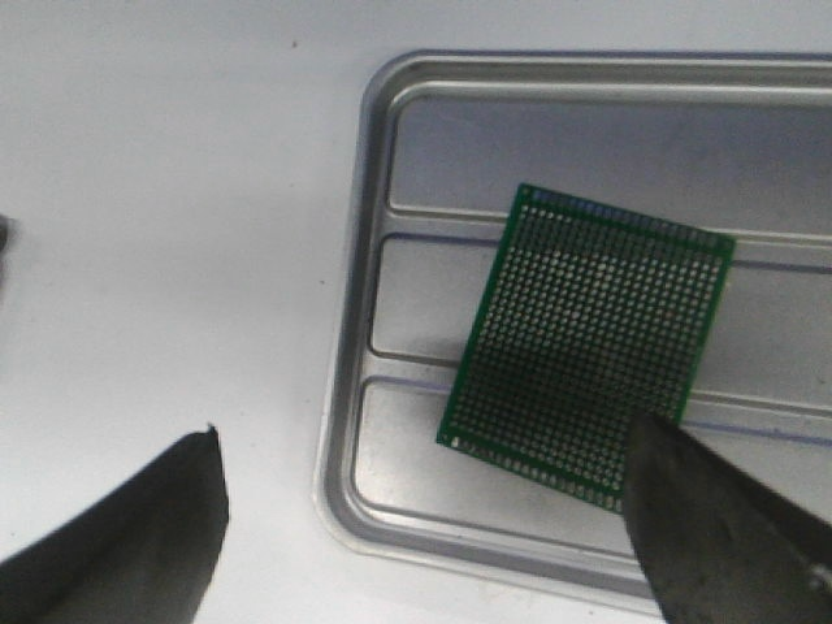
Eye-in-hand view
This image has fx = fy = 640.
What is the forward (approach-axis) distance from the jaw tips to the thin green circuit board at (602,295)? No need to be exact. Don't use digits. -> Seven centimetres
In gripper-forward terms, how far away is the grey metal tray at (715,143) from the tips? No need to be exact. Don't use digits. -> Nine centimetres
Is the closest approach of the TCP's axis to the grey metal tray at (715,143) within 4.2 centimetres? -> Nope
